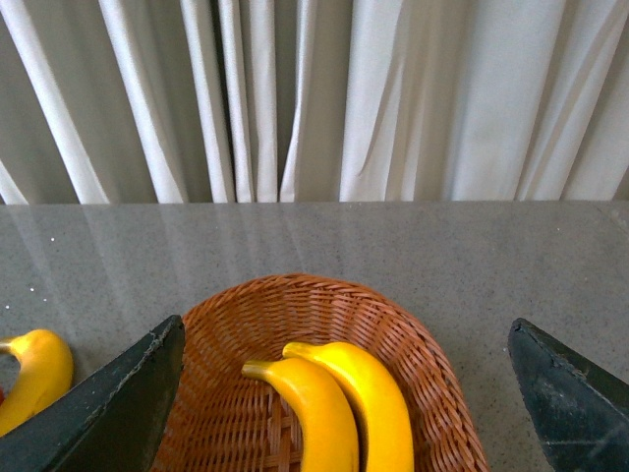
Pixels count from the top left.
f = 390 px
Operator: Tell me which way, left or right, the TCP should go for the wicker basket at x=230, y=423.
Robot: Should be left.
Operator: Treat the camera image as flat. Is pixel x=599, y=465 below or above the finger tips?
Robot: Pixel x=599, y=465 appears below the finger tips in the camera image.
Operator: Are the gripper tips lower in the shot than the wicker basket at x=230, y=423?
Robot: No.
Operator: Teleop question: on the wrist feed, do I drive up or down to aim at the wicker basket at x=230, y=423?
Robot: I'd say down.
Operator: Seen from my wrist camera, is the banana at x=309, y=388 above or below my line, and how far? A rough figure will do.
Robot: About 17 cm down.
